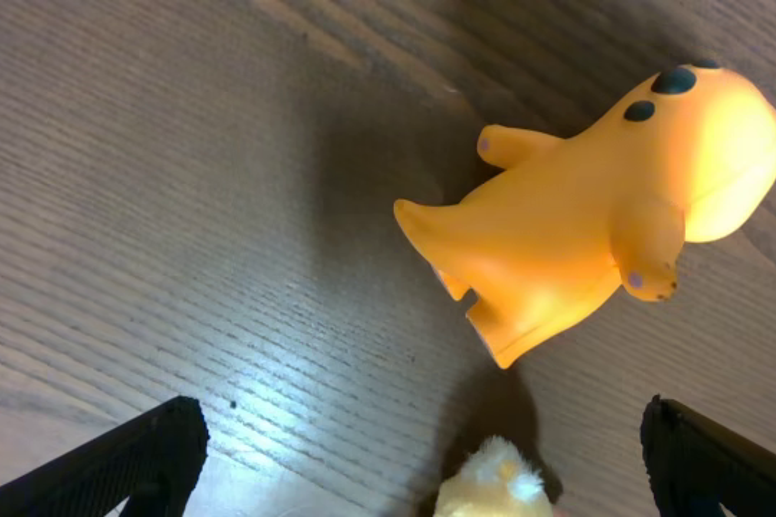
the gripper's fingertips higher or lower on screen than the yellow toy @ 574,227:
lower
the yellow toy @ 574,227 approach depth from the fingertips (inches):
2.8
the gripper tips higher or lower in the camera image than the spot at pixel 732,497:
higher
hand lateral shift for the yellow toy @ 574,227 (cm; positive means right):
5.1
